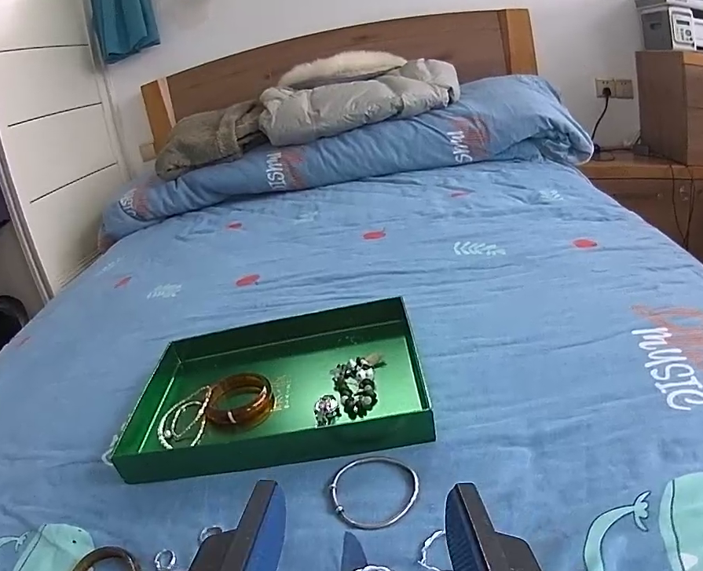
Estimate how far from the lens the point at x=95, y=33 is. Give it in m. 1.761
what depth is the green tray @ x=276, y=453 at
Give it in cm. 38.6
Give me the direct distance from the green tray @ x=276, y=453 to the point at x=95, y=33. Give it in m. 2.197
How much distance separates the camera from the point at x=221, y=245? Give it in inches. 42.0
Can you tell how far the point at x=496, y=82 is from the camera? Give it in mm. 1508
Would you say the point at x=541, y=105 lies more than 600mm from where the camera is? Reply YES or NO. YES
